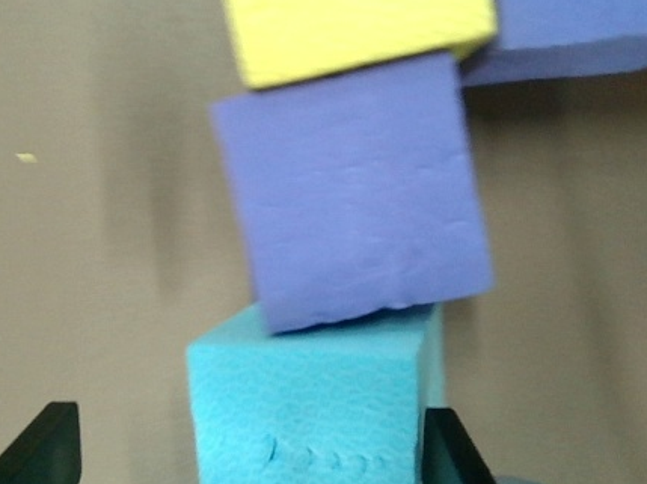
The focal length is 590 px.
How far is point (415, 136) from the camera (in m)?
0.14
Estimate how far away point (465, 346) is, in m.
0.20
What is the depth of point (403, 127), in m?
0.14
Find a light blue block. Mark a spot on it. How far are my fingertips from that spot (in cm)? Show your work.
Where the fingertips would meet: at (253, 438), depth ≈ 16.4 cm
Light blue block: at (311, 433), depth ≈ 13.5 cm
Forward = object depth - fingertip depth = 13.5 - 16.4 = -2.9 cm
Right of the fingertips ≈ 1.5 cm
Down from the fingertips ≈ -1.2 cm
Distance = √(forward² + right² + down²) = √((-2.9)² + 1.5² + (-1.2)²) = 3.5 cm
